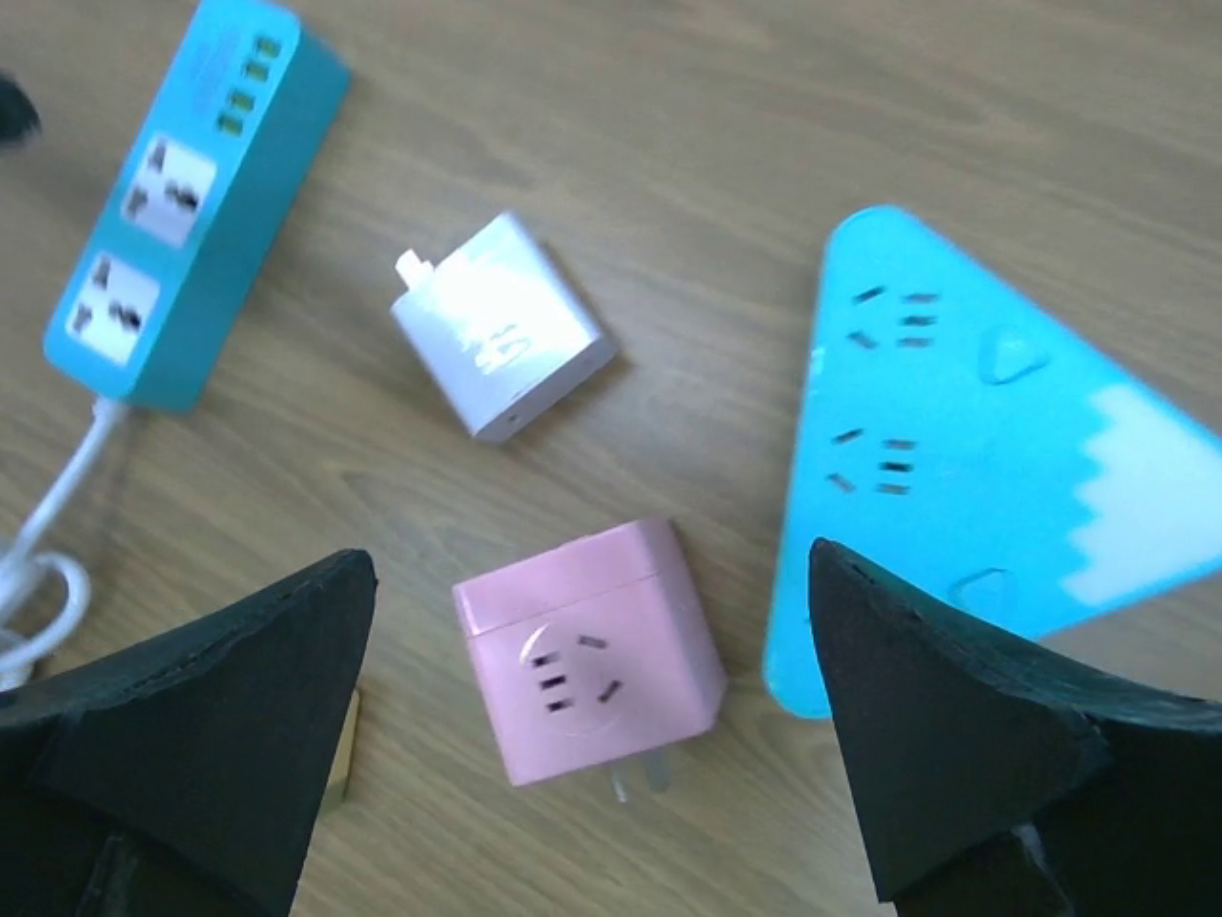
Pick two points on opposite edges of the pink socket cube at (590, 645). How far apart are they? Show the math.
Real size ~ 5.8 cm
Edge pixels: (558, 548), (626, 755)
Size in pixels = sqrt((626 - 558)**2 + (755 - 548)**2) = 218 px
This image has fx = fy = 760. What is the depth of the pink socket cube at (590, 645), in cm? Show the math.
Distance from the camera = focal length * real size / size in pixels = 760 * 5.8 / 218 = 20.2 cm
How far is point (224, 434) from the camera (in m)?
0.304
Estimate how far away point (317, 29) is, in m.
0.305
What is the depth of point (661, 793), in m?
0.255
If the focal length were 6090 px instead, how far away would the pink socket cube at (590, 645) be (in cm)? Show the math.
Distance from the camera = focal length * real size / size in pixels = 6090 * 5.8 / 218 = 162.0 cm
